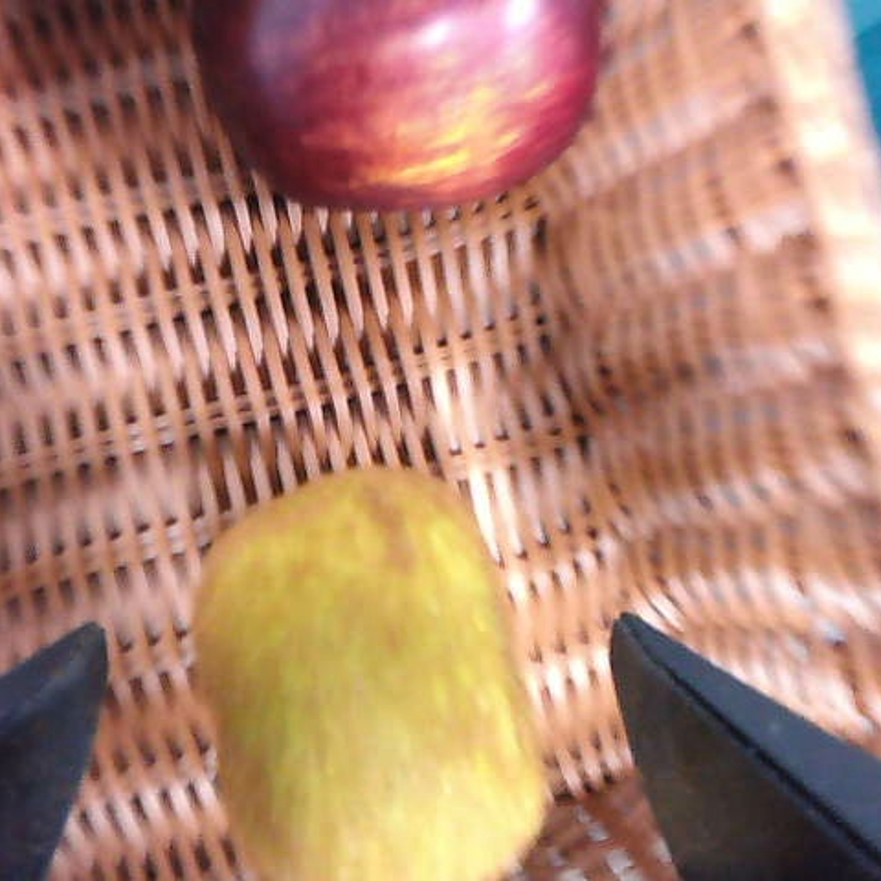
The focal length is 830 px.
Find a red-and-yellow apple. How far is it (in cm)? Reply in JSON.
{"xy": [395, 83], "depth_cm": 11.9}
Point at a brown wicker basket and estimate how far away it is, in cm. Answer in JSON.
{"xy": [39, 331], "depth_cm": 16.3}
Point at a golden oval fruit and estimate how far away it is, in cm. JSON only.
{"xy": [368, 681], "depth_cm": 11.7}
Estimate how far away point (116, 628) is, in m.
0.16
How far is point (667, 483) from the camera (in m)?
0.16
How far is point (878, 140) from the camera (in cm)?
18.4
